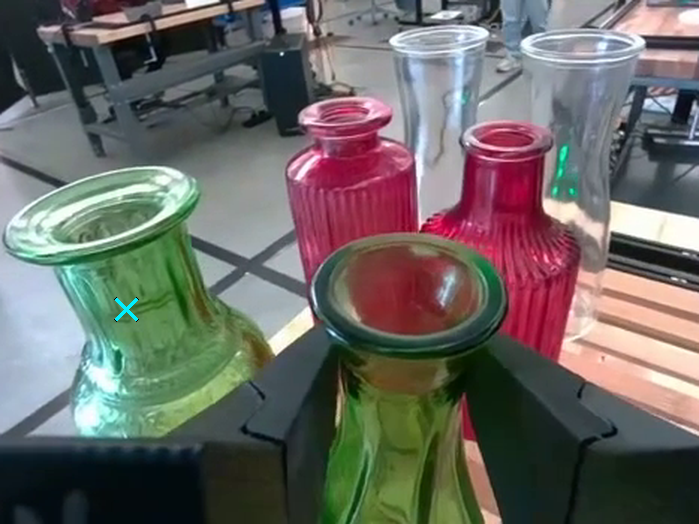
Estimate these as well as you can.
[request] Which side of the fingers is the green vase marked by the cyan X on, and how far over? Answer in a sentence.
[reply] The lateral move that lines the hand up with the green vase marked by the cyan X is 73 mm to the left.
